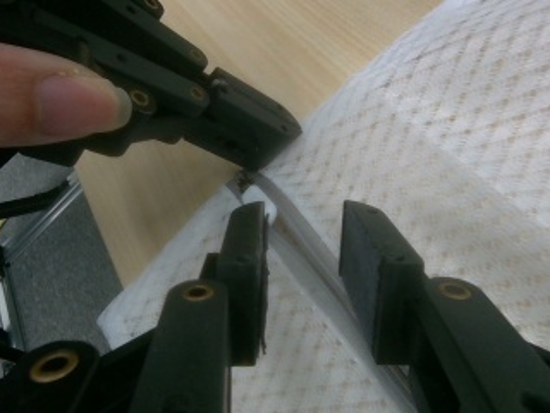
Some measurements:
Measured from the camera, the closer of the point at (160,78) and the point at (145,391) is the point at (145,391).
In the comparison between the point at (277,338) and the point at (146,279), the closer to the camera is the point at (277,338).
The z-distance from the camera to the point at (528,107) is 124 mm.
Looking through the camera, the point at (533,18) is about 128 mm away.
